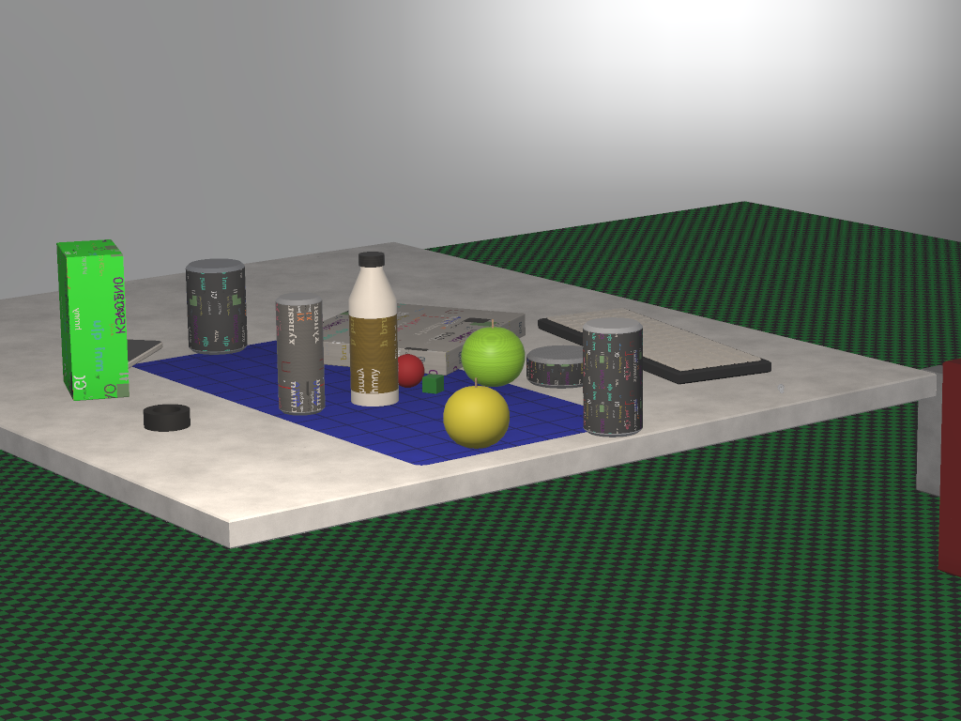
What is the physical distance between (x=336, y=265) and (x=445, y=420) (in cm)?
107.8

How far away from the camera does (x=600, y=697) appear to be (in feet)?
15.316

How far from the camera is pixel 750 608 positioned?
512.0 centimetres

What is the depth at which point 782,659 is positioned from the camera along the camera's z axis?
4841 millimetres

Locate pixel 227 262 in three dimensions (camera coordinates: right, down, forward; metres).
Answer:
(-0.318, -0.123, 3.468)

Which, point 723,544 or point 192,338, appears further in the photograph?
point 723,544

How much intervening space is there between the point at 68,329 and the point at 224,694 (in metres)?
1.610

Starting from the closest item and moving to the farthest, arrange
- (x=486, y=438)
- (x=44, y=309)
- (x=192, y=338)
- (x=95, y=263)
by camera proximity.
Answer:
(x=486, y=438)
(x=95, y=263)
(x=192, y=338)
(x=44, y=309)

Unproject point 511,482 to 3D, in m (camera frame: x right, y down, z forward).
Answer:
(0.034, 0.129, 2.938)

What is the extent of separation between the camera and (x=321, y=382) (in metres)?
3.145

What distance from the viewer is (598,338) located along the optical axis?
9.847 ft

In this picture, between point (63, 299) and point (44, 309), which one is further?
point (44, 309)

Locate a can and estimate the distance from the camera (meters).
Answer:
(613, 376), 3.006 meters

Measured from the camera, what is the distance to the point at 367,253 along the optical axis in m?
3.169

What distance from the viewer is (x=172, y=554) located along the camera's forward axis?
18.089 feet

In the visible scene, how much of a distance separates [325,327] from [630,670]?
1.520 m

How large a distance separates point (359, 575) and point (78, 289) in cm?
222.3

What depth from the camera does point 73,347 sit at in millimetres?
3214
